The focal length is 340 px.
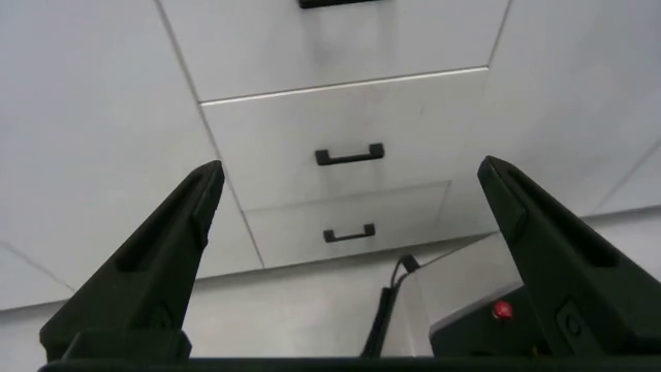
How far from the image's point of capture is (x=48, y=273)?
552 millimetres

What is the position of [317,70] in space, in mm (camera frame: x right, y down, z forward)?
(-13, -136, 391)

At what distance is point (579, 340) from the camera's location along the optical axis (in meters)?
0.079

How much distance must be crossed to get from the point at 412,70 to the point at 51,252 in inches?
23.39

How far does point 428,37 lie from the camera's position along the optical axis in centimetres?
38.9

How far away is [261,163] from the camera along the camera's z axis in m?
0.475

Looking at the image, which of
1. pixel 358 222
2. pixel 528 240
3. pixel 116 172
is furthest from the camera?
pixel 358 222

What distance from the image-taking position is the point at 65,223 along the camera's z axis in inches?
19.04

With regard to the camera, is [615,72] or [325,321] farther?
[325,321]

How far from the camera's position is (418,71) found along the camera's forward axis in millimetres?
420

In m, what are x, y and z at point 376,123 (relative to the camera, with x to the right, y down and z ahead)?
(0.065, -0.090, 0.465)

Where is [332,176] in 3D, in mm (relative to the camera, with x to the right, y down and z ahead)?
(4, -20, 523)

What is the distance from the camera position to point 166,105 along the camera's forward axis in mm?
384

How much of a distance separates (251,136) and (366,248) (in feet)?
1.220

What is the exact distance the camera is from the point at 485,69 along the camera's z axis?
43.8 cm

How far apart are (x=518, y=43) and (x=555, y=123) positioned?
0.579ft

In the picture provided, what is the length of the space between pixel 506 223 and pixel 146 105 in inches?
15.38

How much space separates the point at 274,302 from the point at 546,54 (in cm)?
66.0

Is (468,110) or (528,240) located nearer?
(528,240)

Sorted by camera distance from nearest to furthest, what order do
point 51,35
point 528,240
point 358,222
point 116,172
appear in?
point 528,240 → point 51,35 → point 116,172 → point 358,222

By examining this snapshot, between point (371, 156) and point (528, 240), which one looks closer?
point (528, 240)

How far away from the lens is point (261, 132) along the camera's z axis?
17.23 inches

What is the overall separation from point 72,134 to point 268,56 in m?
0.244
